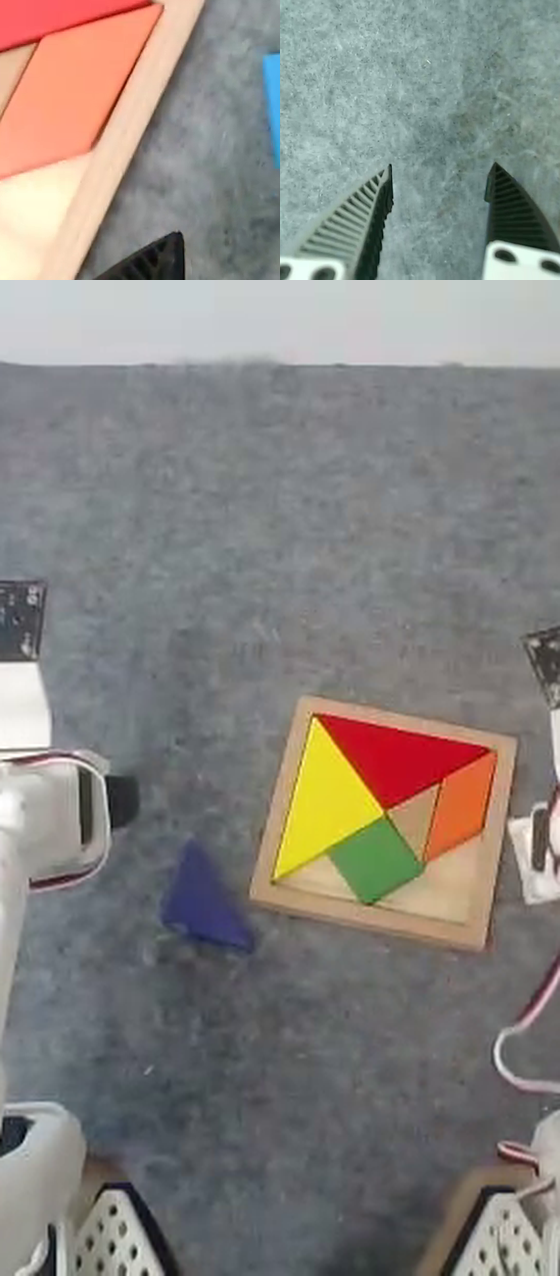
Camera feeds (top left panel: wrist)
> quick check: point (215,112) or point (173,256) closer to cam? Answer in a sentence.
Looking at point (215,112) and point (173,256), what sits nearer the lens is point (173,256).
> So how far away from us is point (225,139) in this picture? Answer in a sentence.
Point (225,139) is at a depth of 5.8 inches.
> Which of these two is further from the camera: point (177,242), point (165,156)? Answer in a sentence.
Between point (177,242) and point (165,156), the more distant from the lens is point (165,156).
